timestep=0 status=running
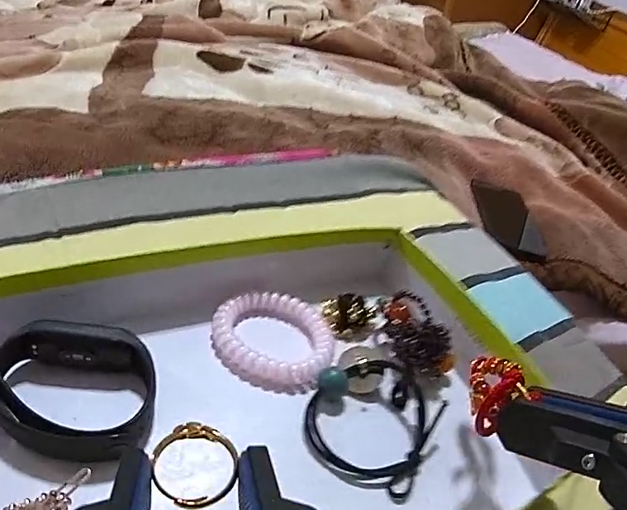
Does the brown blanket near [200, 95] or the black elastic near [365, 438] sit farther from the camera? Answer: the brown blanket
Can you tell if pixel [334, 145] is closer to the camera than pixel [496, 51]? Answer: yes
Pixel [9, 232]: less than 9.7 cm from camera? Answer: no
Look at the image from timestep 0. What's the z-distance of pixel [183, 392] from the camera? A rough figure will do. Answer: 18 cm
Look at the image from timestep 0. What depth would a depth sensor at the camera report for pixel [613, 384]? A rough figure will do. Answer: 26 cm
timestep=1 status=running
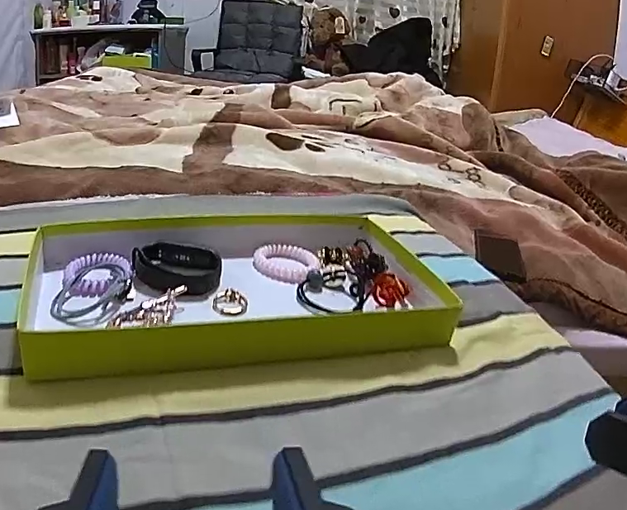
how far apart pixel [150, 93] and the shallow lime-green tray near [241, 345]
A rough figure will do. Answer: 135 cm
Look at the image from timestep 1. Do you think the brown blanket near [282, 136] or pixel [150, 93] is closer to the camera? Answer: the brown blanket near [282, 136]
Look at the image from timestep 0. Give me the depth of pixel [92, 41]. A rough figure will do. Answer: 75 cm
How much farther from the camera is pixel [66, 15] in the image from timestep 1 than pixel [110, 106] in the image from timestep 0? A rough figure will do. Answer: 173 cm
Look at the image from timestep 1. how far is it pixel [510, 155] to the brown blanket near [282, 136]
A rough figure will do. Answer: 59 cm
